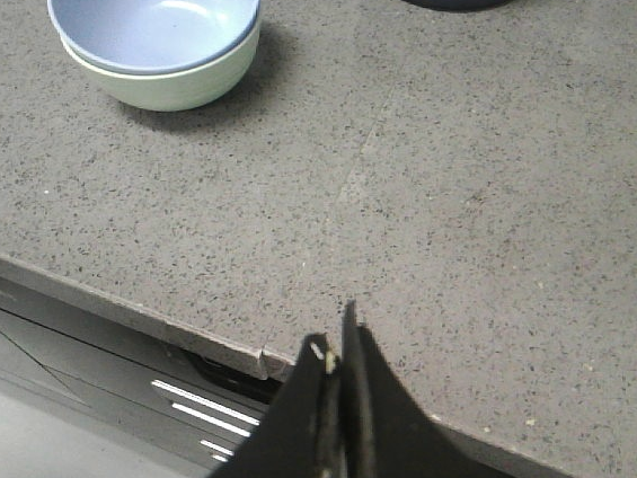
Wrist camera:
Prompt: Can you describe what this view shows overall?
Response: The camera looks down at a speckled grey countertop with a pale blue bowl nested in a pale green one near the top left. Part of a black object shows at the top edge, and grey drawer or cabinet fronts are below the counter. A dark, blurry gripper reaches in from the bottom.

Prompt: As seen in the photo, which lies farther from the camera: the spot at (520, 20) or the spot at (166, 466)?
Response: the spot at (166, 466)

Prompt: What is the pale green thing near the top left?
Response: It is a bowl with another bowl nested inside it.

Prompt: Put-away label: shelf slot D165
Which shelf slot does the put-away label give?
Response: The label gives shelf slot D165.

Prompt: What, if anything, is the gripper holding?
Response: Nothing that can be seen

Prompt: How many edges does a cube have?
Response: A cube has 12 edges.

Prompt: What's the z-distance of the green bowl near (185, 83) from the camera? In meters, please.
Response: 0.343 m

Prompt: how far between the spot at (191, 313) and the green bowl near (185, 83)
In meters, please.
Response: 0.142 m

